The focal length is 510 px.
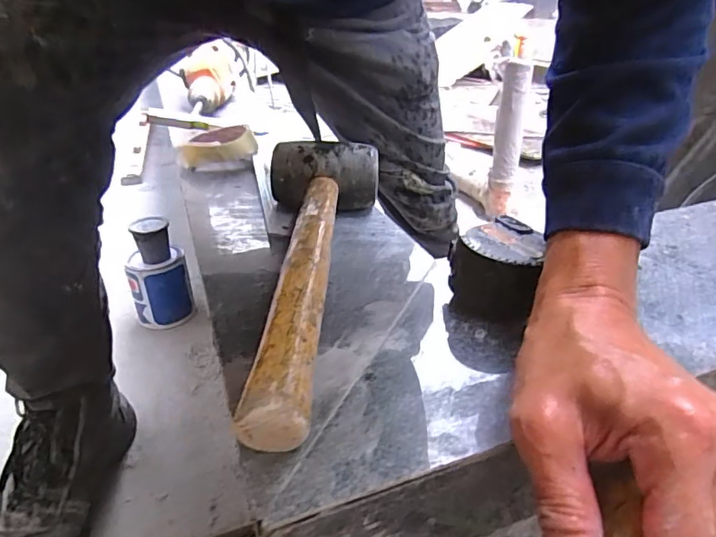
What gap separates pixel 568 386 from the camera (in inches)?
8.50

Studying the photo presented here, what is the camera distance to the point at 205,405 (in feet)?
2.450

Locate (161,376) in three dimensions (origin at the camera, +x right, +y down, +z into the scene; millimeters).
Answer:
(-307, 169, 798)

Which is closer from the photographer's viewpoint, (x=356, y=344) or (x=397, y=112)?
(x=356, y=344)

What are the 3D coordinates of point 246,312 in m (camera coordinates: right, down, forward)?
(-0.074, 0.029, 0.340)

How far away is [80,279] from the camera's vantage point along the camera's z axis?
1.512ft

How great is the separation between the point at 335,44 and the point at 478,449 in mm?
471

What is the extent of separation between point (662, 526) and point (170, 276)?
0.856 meters

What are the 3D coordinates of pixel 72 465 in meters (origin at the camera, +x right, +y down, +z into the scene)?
(-0.310, 0.214, 0.555)

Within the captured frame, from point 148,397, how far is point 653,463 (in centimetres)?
71.8

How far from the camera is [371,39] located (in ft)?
1.911

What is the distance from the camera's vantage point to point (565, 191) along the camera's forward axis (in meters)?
0.276

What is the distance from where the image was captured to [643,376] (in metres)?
0.206

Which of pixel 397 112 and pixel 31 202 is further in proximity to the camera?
pixel 397 112

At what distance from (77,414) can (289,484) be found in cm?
44.8

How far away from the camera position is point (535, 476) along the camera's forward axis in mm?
211

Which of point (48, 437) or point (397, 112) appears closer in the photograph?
point (48, 437)

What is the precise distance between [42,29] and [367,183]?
0.262m

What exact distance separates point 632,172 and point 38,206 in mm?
396

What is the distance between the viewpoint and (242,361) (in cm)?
29.7

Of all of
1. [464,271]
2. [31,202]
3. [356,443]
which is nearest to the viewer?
[356,443]

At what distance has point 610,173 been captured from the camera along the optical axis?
0.262 m

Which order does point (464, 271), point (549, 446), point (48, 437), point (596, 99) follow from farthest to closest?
1. point (48, 437)
2. point (464, 271)
3. point (596, 99)
4. point (549, 446)
